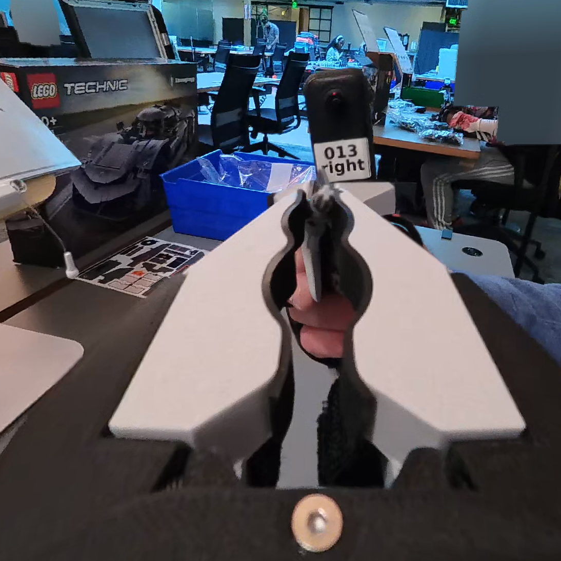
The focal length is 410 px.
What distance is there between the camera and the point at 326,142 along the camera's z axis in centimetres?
28.7

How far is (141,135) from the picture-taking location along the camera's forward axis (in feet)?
2.24

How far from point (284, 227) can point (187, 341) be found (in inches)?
1.70

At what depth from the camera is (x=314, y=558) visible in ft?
0.16

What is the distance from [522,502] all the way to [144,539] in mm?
47

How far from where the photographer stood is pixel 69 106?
54.4cm

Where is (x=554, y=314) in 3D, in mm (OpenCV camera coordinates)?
(232, 26, 331)

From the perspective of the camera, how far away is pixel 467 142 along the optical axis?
1706 millimetres

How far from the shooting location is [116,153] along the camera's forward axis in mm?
640

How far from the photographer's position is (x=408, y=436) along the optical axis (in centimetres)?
6.7

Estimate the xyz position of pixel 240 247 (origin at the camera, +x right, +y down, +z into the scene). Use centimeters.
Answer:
(-0.9, -0.9, 10.4)

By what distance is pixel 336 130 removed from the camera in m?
0.28

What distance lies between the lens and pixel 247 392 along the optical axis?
2.83 inches

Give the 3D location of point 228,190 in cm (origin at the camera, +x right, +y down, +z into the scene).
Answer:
(-7.5, -14.4, 63.2)
